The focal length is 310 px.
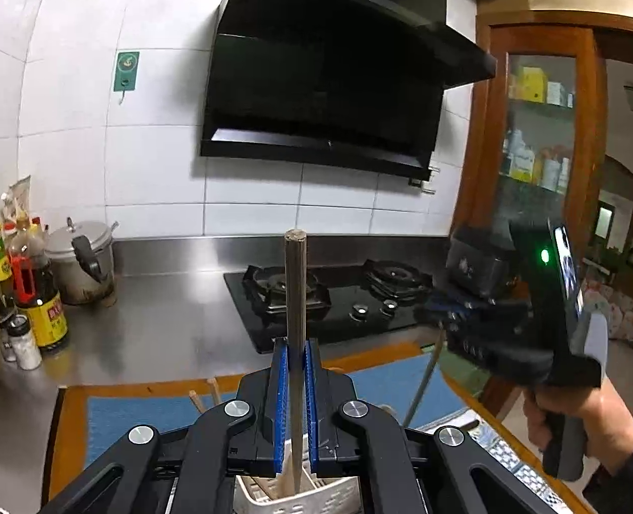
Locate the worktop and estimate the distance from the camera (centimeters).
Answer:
(173, 316), 72.7 centimeters

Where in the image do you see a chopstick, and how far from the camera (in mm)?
(295, 295), 104 mm

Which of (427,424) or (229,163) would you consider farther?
(229,163)

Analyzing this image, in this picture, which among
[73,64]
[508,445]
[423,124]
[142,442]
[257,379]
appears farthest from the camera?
[423,124]

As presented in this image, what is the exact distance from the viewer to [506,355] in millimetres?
161

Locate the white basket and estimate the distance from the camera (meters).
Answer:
[299,510], 0.233 meters

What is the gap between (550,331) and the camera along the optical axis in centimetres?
14.8

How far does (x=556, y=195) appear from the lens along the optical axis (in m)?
1.021

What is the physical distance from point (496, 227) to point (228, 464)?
5.100 ft

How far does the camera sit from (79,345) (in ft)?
1.726

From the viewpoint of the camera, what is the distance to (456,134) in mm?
1301

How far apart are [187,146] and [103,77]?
0.370 metres

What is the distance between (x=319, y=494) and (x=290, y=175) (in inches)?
37.81

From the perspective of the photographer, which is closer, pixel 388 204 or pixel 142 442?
pixel 142 442

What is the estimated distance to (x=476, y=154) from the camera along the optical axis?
1.319m

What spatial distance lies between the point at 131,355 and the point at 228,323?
0.262 metres

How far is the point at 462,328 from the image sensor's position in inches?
8.21

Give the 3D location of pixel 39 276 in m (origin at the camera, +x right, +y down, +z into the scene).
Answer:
(-0.569, 0.034, 0.451)

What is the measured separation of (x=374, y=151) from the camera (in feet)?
3.571

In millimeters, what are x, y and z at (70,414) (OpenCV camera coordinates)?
(-416, 267, 352)
